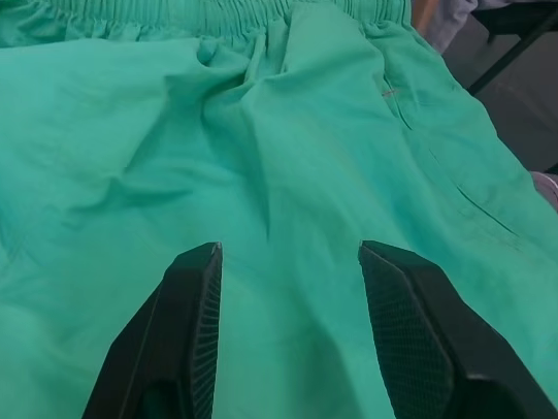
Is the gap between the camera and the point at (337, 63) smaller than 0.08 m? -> No
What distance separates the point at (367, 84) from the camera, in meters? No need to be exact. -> 0.18 m
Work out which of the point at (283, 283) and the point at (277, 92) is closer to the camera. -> The point at (283, 283)
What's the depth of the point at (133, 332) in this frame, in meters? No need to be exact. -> 0.07 m
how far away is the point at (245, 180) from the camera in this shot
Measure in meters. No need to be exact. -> 0.16 m
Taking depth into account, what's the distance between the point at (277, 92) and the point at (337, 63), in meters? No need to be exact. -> 0.03 m
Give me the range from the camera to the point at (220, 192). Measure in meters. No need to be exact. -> 0.15 m
